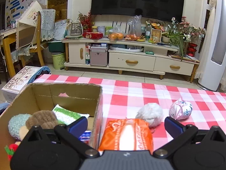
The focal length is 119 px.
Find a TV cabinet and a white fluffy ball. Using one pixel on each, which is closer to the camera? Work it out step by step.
TV cabinet: pixel (130, 57), depth ~ 123.7 cm
White fluffy ball: pixel (150, 113), depth ~ 26.5 cm
Depths: 26.5 < 123.7
Closer: white fluffy ball
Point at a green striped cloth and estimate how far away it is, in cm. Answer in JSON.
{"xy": [68, 115], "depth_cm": 22.9}
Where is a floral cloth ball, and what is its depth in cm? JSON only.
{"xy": [180, 109], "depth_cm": 29.1}
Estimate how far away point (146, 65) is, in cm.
127.6
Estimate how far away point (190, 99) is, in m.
0.40
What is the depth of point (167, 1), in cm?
106.1
